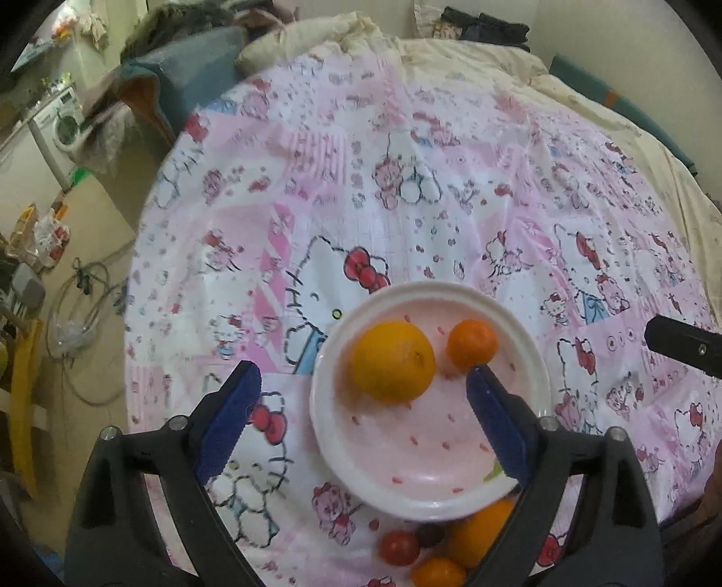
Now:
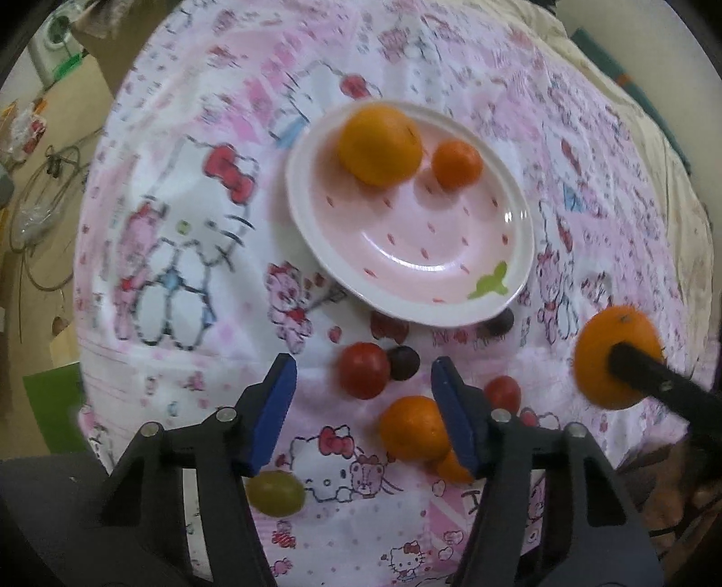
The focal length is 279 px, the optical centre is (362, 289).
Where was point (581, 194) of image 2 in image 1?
[602, 295]
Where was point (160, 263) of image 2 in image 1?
[223, 490]
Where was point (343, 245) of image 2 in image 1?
[372, 462]
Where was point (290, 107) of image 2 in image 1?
[300, 321]
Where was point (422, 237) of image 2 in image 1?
[443, 430]
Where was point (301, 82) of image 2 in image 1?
[303, 273]
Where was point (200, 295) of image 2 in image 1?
[262, 514]
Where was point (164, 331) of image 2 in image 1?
[239, 536]
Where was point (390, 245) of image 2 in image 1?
[413, 447]
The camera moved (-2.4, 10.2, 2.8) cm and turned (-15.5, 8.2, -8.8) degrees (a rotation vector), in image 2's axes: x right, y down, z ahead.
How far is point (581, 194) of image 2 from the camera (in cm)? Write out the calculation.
Same point in image 1: (602, 295)
Lens distortion: too large to triangulate
Depth ≈ 27.0 cm
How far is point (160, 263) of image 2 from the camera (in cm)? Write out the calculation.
Same point in image 1: (223, 490)
Lens distortion: too large to triangulate
Depth ≈ 13.0 cm
